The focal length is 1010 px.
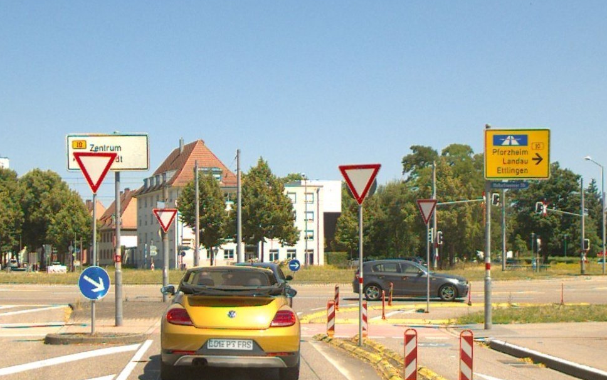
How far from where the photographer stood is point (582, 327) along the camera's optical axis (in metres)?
22.8

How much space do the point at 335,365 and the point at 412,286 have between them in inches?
845

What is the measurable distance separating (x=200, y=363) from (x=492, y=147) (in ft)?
42.3

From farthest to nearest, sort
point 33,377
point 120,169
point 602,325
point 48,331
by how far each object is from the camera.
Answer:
1. point 602,325
2. point 48,331
3. point 120,169
4. point 33,377

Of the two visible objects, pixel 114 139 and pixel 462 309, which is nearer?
pixel 114 139

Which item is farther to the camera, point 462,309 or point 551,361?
point 462,309

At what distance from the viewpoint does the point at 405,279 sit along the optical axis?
36.2m

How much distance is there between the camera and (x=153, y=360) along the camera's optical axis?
15.2 metres

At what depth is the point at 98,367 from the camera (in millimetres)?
14169

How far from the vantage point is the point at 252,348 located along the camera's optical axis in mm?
12163

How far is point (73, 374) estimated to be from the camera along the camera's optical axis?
13.2 meters

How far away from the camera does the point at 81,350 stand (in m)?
16.7

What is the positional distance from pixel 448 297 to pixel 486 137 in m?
13.4

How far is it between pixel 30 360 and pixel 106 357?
3.80ft

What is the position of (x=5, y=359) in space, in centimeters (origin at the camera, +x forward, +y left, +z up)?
(1556, 467, -252)

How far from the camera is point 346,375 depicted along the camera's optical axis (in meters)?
13.7

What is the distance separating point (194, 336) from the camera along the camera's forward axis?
39.5 ft

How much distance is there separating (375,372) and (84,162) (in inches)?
286

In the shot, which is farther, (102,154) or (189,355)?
(102,154)

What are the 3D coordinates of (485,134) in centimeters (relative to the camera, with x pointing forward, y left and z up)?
(2355, -416, 120)

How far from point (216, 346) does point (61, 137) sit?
1162 cm

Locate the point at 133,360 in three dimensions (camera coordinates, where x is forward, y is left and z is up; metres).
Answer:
(15.14, 2.58, -2.45)

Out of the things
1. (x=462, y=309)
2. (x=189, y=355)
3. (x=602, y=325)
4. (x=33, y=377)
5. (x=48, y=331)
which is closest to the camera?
(x=189, y=355)
